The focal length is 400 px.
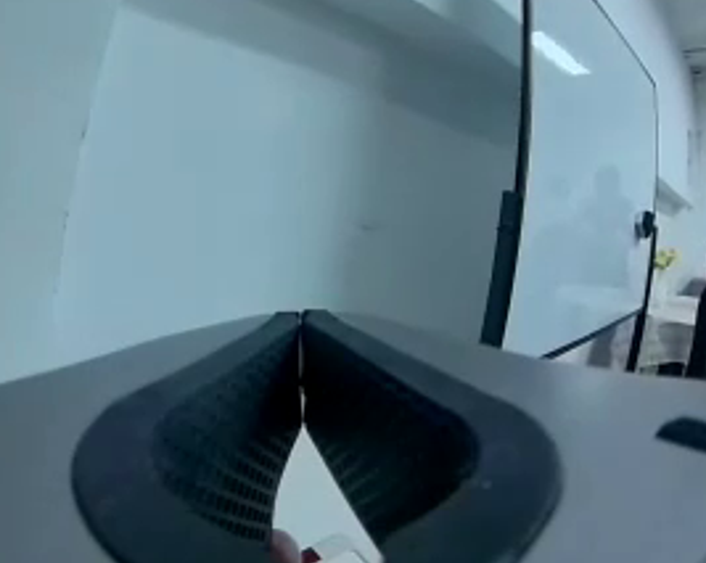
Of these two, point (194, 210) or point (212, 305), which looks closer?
point (194, 210)

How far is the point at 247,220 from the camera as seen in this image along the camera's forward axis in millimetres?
657

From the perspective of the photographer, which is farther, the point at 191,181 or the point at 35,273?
the point at 191,181

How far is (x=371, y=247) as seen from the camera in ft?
2.819

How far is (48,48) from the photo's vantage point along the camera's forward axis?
0.271 meters

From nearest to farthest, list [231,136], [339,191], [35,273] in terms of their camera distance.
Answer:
[35,273], [231,136], [339,191]

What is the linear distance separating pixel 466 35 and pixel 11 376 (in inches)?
36.83

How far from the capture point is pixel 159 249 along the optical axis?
57.9 cm

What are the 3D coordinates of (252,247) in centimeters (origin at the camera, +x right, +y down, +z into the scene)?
(-17.0, -5.3, 67.9)

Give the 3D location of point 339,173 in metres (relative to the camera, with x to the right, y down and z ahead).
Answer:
(-0.023, -0.205, 0.753)

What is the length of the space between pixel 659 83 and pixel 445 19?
8.184 feet

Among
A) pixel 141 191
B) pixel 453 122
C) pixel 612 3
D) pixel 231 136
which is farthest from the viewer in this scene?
pixel 612 3

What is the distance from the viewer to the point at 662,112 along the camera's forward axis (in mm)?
2224

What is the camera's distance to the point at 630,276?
1.294 m

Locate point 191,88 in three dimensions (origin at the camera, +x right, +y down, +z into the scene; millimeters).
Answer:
(-248, -282, 525)

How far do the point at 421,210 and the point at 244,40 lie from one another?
21.92 inches

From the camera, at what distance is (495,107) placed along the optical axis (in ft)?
3.437

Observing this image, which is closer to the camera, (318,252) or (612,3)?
(318,252)

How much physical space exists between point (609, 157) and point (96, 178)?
3.908 ft

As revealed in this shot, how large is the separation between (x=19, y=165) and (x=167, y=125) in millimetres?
266

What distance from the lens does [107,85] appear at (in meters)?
0.447

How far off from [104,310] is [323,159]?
0.454 metres

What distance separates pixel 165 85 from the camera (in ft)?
1.634
